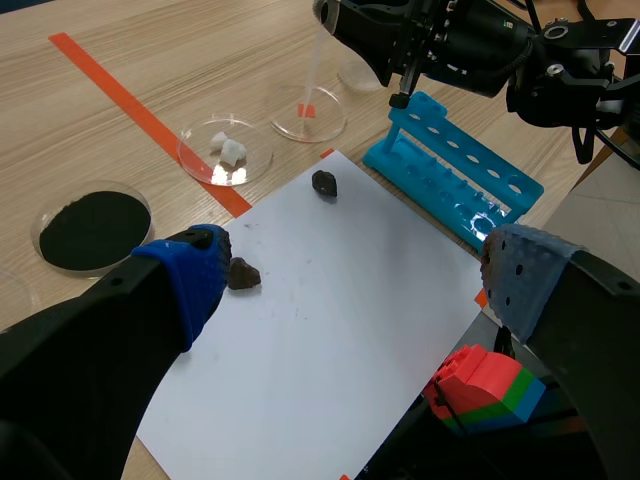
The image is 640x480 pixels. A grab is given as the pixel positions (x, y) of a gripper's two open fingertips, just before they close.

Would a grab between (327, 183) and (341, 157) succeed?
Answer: No

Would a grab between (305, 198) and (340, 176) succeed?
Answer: Yes

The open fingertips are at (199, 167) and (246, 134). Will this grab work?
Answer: Yes

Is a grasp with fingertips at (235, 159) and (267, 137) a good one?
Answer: No

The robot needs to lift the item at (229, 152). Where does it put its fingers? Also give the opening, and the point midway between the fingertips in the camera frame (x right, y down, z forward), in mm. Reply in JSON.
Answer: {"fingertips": [[211, 165], [241, 140]], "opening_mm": 46, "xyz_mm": [-95, -93, 387]}

